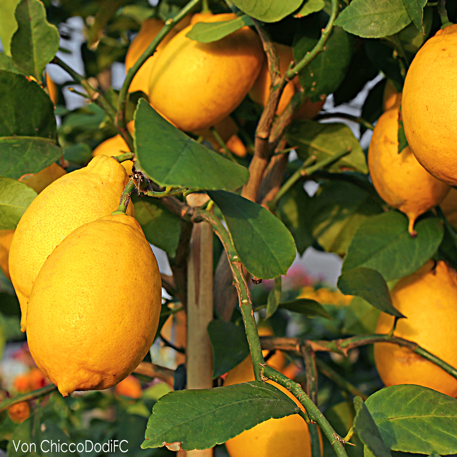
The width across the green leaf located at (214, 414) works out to 26 millimeters.
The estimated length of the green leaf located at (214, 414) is 72 millimeters.
